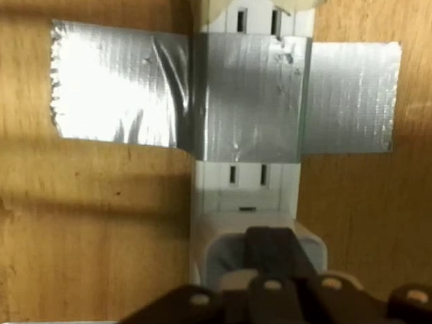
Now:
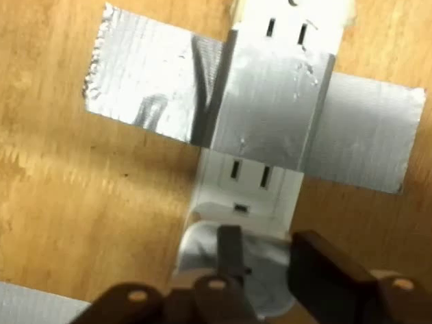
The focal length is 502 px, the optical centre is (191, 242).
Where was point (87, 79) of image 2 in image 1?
[52, 105]
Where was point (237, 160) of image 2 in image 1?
[233, 166]
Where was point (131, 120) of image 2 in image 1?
[110, 138]
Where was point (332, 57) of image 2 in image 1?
[309, 41]
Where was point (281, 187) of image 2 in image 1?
[281, 181]
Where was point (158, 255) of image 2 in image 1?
[169, 262]
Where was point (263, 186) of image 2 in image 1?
[264, 183]
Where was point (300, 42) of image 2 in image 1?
[274, 32]
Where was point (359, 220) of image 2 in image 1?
[355, 184]
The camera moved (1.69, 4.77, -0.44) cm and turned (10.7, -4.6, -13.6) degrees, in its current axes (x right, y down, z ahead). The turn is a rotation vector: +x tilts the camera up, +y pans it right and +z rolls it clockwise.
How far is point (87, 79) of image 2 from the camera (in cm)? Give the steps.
In image 1: (52, 105)
Lens distortion: small
With the camera's turn undone = (52, 105) rotated by (-10.7, 4.6, 13.6) degrees = (122, 180)
Shift in y = 180 − 79 = 101 px
Pixels from centre = 180 − 242 = -62 px
Depth = (focal length × move down − pixels from centre × move ahead) ÷ shift = (502 × 4.77 − (-62) × (-0.44)) ÷ 101 = (2394.54 − 27.28) ÷ 101 = 2367.26 ÷ 101 = 23.4 cm
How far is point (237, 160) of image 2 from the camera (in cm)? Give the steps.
In image 1: (233, 166)
Lens distortion: small
With the camera's turn undone = (233, 166) rotated by (-10.7, 4.6, 13.6) degrees = (279, 276)
Shift in y = 276 − 160 = 116 px
Pixels from centre = 276 − 242 = 34 px
Depth = (focal length × move down − pixels from centre × move ahead) ÷ shift = (502 × 4.77 − 34 × (-0.44)) ÷ 116 = (2394.54 − (-14.96)) ÷ 116 = 2409.5 ÷ 116 = 20.8 cm
